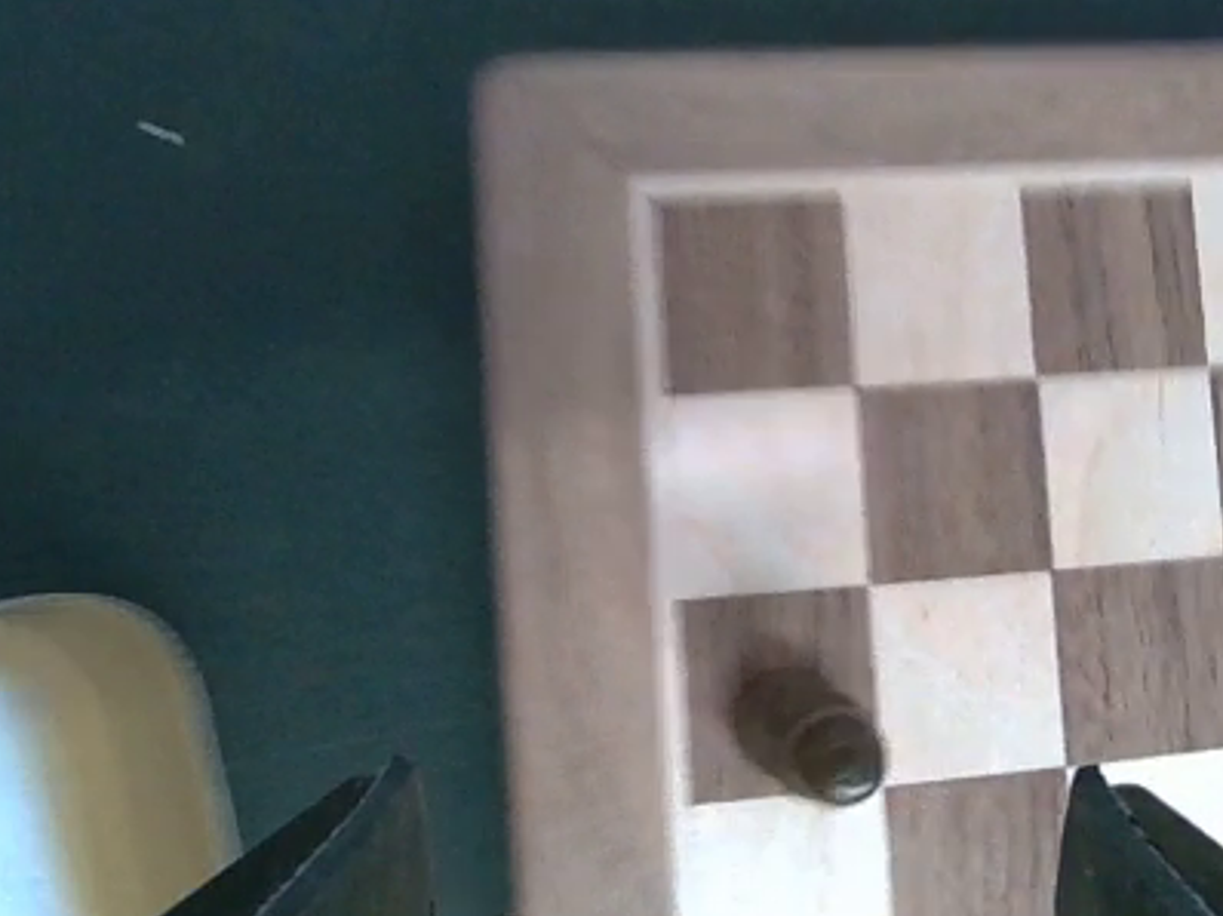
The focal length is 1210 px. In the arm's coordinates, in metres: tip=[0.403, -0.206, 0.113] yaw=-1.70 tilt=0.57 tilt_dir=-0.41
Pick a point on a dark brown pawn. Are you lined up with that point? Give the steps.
Dark brown pawn: at (809, 736)
Spot straight below the gripper: (653, 705)
Gap right in the image ≈ 0.016 m
Gap up in the image ≈ 0.000 m
Image right, in the arm's axes = (cos(yaw), sin(yaw)) = (cos(-1.70), sin(-1.70)) = (-0.129, -0.992)
Image up, in the arm's axes = (-sin(yaw), cos(yaw)) = (0.992, -0.129)
Move = gap right · image right + gap up · image up = 0.016 · (-0.129, -0.992) + 0.000 · (0.992, -0.129) = (-0.002, -0.016) m
New position = tip + move = (0.403, -0.206) + (-0.002, -0.016) = (0.401, -0.222) m
Length of the move = √((-0.002)² + (-0.016)²) = 0.016 m
Lined up (within 0.02 m)? 0.016 < 0.02, so yes
